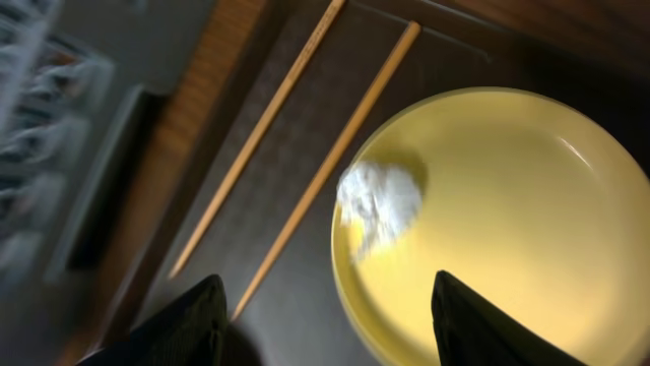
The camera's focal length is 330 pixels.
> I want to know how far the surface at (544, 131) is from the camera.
20.8 cm
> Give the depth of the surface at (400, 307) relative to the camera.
22.1 cm
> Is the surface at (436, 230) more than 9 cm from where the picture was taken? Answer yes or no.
yes
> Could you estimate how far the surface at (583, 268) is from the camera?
20.4 cm
